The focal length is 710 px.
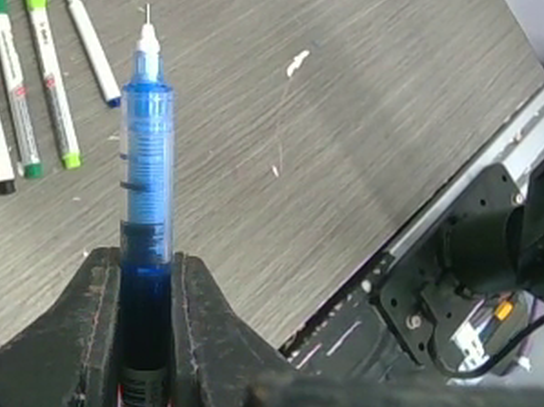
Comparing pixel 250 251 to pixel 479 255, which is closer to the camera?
pixel 250 251

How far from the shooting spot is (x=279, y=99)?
52.9 centimetres

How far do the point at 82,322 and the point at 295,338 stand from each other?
0.410 meters

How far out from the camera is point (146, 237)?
0.127m

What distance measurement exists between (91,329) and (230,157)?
1.306 ft

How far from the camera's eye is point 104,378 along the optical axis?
9.4cm

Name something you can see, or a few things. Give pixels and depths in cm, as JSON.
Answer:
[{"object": "blue pen", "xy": [144, 137], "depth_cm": 12.2}]

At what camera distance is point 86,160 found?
0.426m

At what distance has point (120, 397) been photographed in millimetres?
132

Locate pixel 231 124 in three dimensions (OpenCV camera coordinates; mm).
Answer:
(-29, -55, 498)

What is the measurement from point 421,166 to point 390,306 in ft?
0.420

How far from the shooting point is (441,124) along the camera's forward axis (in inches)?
24.94

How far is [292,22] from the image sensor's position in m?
0.552

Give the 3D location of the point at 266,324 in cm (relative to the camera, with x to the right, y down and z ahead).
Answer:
(-0.5, 8.0, 48.4)

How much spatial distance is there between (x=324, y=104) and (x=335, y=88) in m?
0.020

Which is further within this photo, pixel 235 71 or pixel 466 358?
pixel 466 358

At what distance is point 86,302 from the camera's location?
10.8cm

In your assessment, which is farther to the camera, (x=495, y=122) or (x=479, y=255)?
(x=495, y=122)
